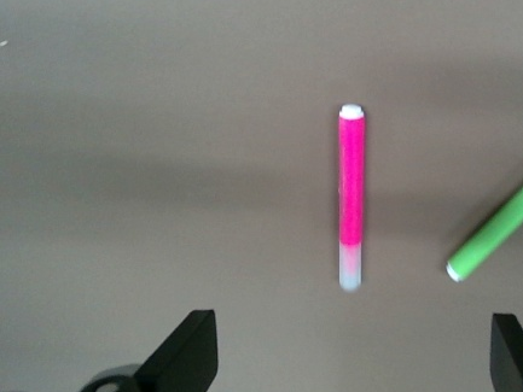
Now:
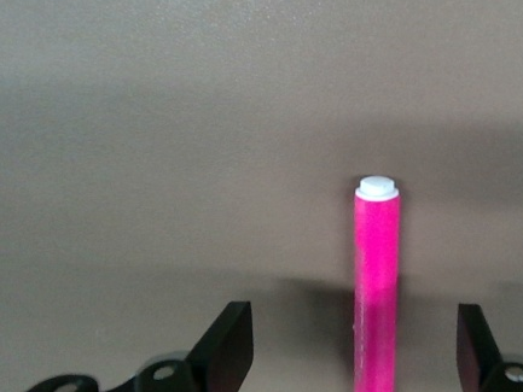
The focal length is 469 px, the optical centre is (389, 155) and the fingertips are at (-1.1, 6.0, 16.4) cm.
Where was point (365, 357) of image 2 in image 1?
[345, 209]
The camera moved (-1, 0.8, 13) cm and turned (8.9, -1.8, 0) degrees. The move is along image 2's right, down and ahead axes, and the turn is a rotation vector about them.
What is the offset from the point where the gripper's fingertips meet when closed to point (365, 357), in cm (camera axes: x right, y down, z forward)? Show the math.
Same point in image 1: (345, 209)
Lens distortion: small
Without the rotation = (345, 209) rotated by (-8.9, 1.8, 0) degrees = (359, 285)
Shift in y = 285 - 357 = -72 px
Pixels from centre = 285 - 155 = 130 px
Depth = (focal length × move down - pixels from centre × move ahead) / shift = (469 × 0.8 - 130 × 13) / (-72) = (375.2 - 1690) / (-72) = -1314.8 / (-72) = 18.3 cm
Right of the camera = (x - centre x) × depth / focal length = (365 - 389) × 18.3 / 469 = -0.9 cm
Down from the camera = (y - centre y) × depth / focal length = (357 - 155) × 18.3 / 469 = 7.9 cm
From the fingertips = (right, down, depth) - fingertips = (-0.9, 7.9, 18.3) - (-1.1, 6.0, 16.4) = (0.2, 1.9, 1.9) cm
Between the fingers? no
